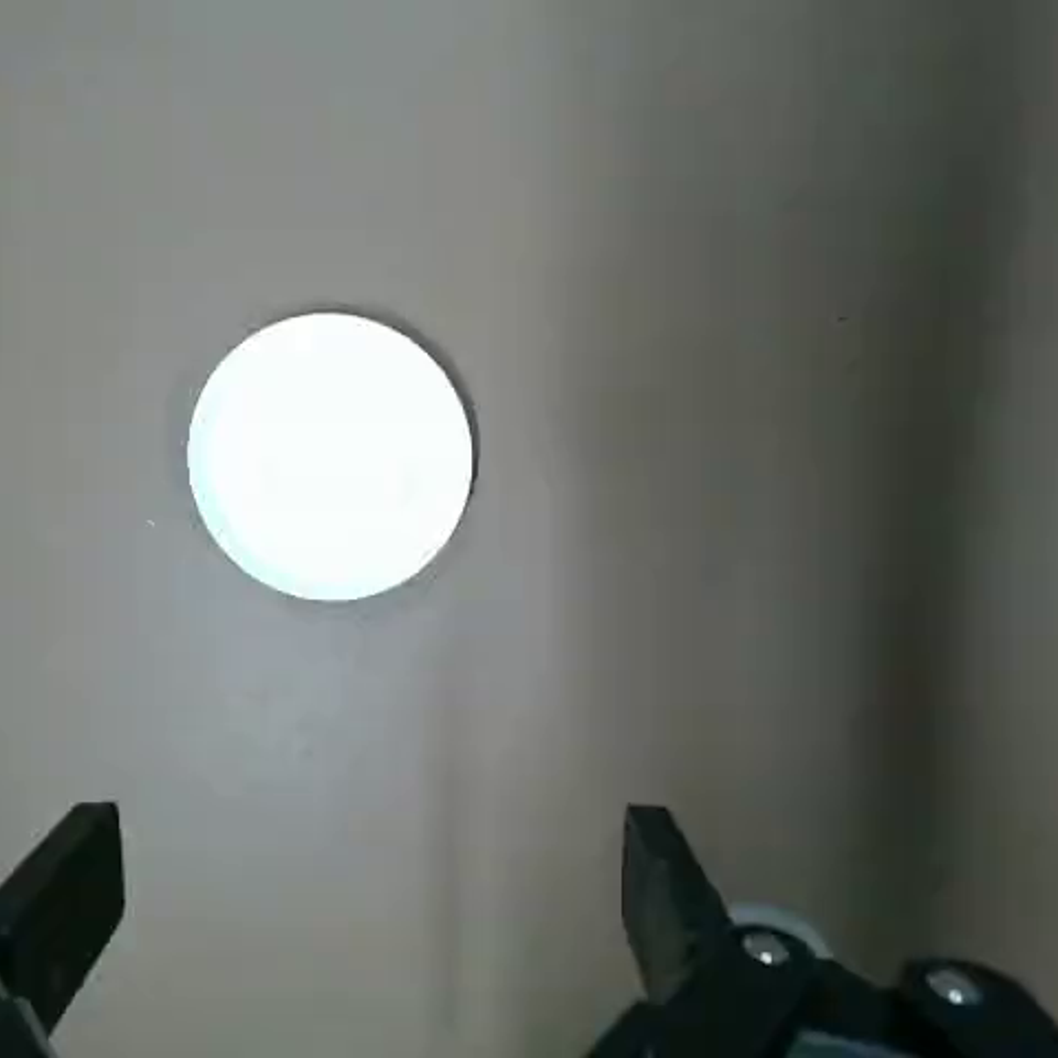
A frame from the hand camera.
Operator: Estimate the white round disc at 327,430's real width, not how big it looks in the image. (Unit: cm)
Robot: That'd be about 18.6 cm.
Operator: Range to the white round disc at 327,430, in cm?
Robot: The depth is 56.4 cm.
